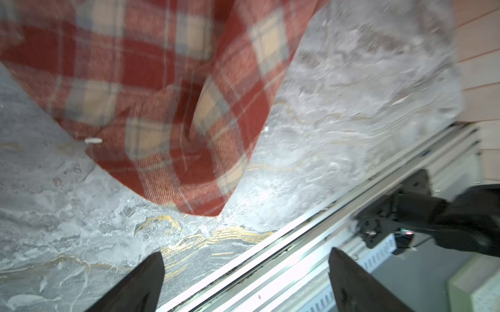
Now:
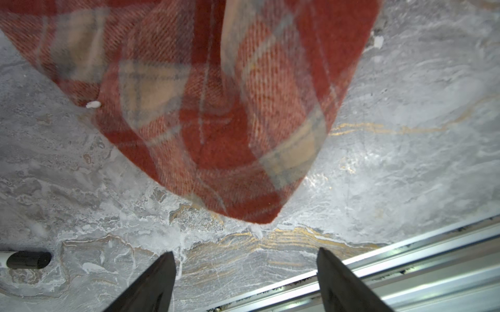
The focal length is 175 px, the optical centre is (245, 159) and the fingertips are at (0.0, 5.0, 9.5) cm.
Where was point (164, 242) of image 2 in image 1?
[126, 253]
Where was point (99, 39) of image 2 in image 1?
[112, 101]
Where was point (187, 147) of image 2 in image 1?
[176, 172]
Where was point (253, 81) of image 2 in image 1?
[218, 143]
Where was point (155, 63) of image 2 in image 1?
[151, 121]
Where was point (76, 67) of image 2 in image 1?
[84, 114]
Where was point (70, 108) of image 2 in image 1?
[51, 138]
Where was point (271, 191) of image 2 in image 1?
[219, 196]
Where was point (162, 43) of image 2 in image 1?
[158, 111]
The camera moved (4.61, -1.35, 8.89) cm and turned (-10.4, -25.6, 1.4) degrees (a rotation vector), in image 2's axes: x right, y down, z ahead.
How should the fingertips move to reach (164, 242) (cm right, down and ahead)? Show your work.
In image 1: (126, 253)
Lens distortion: small
With the camera's turn undone = (126, 253) rotated by (10.4, 25.6, -1.4) degrees = (224, 205)
Parallax in x = 224 - 164 = 60 px
Pixels from centre = 224 - 245 = -21 px
Depth = (focal length * move right - pixels from centre * move ahead) / parallax = (175 * 4.61 - (-21) * 8.89) / 60 = (806.75 - (-186.69)) / 60 = 993.44 / 60 = 16.6 cm
Right of the camera ≈ -7.6 cm
Down from the camera ≈ 7.4 cm
From the fingertips = (right, down, depth) - fingertips = (-7.6, 7.4, 16.6) - (0.0, 5.0, 9.5) = (-7.6, 2.4, 7.1) cm
Is that point where the fingertips would close? no
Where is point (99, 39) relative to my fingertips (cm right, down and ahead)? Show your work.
In image 1: (112, 101)
Lens distortion: small
With the camera's turn undone = (112, 101) rotated by (10.4, 25.6, -1.4) degrees = (203, 81)
Parallax in x = 203 - 99 = 104 px
Pixels from centre = 203 - 245 = -42 px
Depth = (focal length * move right - pixels from centre * move ahead) / parallax = (175 * 4.61 - (-42) * 8.89) / 104 = (806.75 - (-373.38)) / 104 = 1180.13 / 104 = 11.3 cm
Right of the camera ≈ -9.4 cm
Down from the camera ≈ -7.3 cm
From the fingertips = (right, down, depth) - fingertips = (-9.4, -7.3, 11.3) - (0.0, 5.0, 9.5) = (-9.4, -12.3, 1.8) cm
Is that point where the fingertips would close? no
